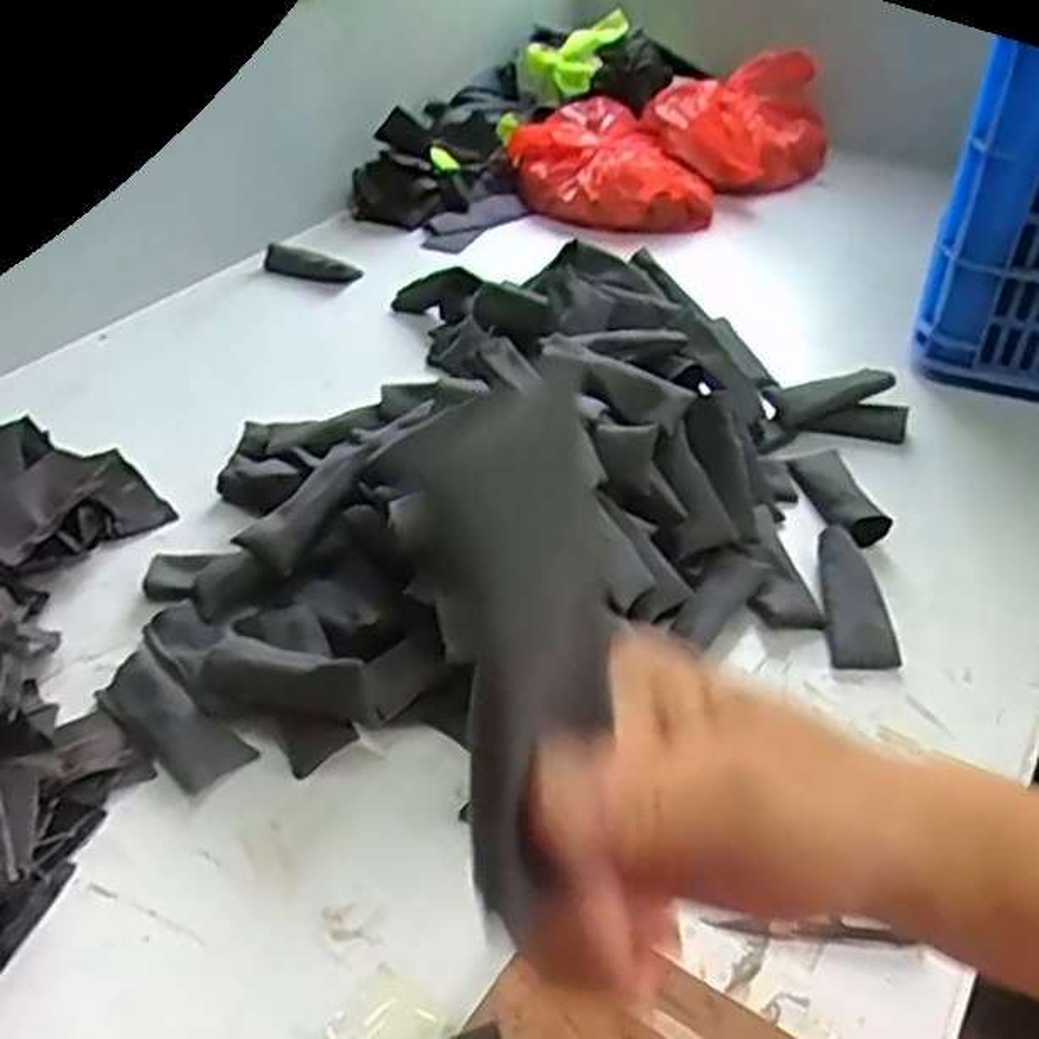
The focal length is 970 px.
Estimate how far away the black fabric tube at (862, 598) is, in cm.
62.3
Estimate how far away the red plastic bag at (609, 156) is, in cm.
112.4
